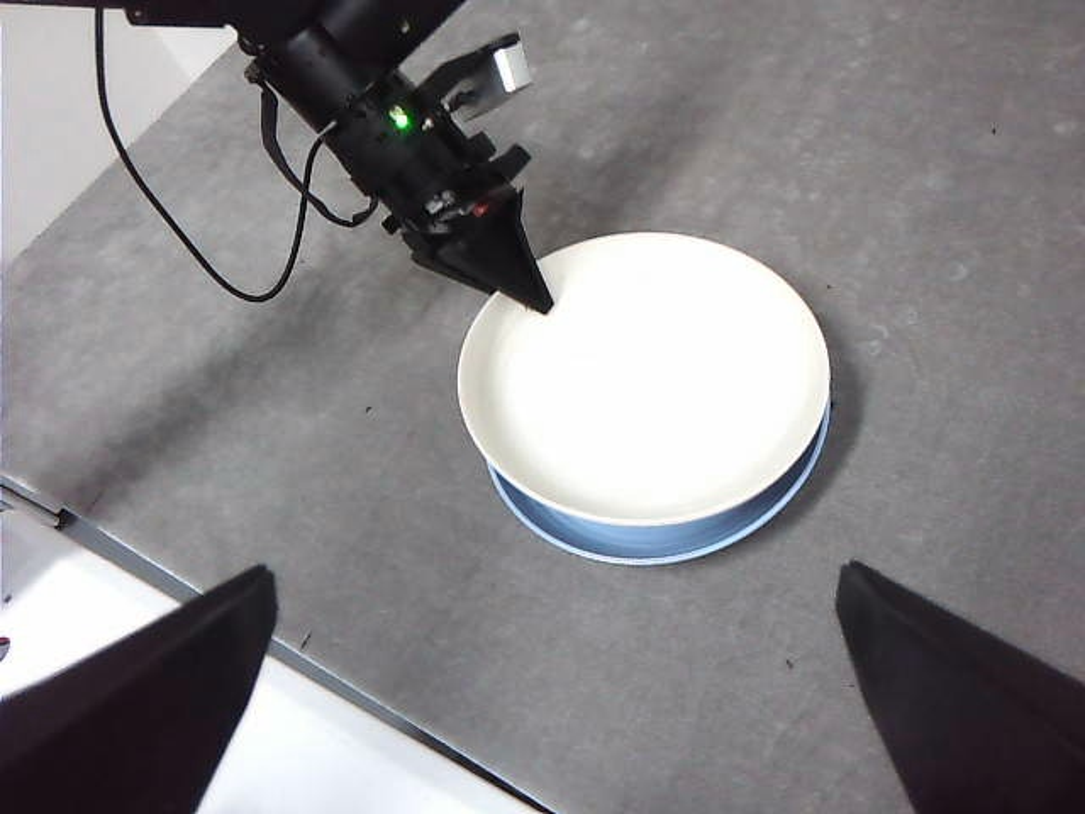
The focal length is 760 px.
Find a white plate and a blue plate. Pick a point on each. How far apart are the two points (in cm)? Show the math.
White plate: at (650, 402), depth ≈ 44.2 cm
Blue plate: at (597, 541), depth ≈ 40.9 cm
Gap in the image plane ≈ 8.1 cm
Depth gap = 44.2 − 40.9 = 3.3 cm
Distance = √(gap in the image plane² + depth gap²) = √(8.1² + 3.3²) = 8.7 cm
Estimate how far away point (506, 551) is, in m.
0.44
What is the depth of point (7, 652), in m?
0.50
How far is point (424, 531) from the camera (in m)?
0.46
